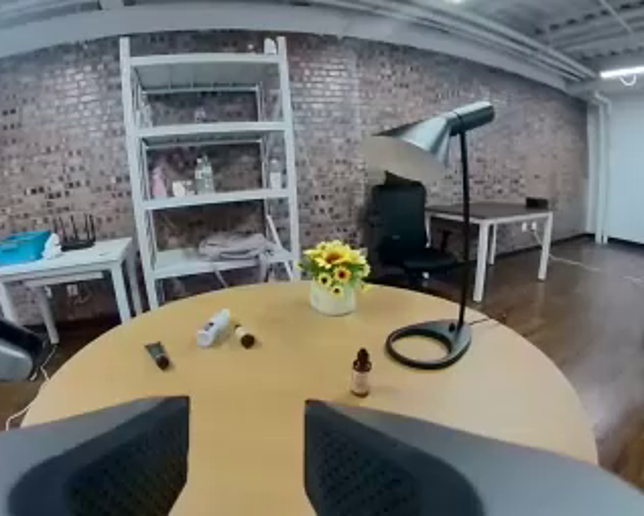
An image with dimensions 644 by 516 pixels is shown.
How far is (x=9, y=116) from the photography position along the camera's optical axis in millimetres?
1478

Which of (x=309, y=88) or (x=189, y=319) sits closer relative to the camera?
(x=189, y=319)

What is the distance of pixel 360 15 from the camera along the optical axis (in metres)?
2.471

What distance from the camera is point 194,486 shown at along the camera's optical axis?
307mm

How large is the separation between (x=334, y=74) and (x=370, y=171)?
0.946 meters

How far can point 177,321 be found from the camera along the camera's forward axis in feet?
2.438

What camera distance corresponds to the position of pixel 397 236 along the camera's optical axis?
2.459m

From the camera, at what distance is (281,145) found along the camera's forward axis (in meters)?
2.456

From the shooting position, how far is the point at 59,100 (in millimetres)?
1647

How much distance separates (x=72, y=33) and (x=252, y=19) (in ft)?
4.917

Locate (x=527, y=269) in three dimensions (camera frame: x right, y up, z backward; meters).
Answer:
(2.420, -0.141, -3.425)

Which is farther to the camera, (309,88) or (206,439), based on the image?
(309,88)

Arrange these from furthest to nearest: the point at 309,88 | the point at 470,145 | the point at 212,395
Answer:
the point at 470,145, the point at 309,88, the point at 212,395

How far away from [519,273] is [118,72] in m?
4.385

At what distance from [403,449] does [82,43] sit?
9.730ft

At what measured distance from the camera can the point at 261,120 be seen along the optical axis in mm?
2311

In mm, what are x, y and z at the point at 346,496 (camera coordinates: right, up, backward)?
(10, -69, -79)

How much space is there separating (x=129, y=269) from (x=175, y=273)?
601 mm

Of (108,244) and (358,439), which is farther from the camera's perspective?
(108,244)

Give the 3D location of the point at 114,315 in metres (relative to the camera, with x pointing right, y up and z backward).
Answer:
(-1.713, -0.510, -2.171)

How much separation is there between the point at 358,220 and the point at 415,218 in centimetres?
51.9

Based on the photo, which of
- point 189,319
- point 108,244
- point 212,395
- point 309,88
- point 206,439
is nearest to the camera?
point 206,439

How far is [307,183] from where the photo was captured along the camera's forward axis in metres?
2.625
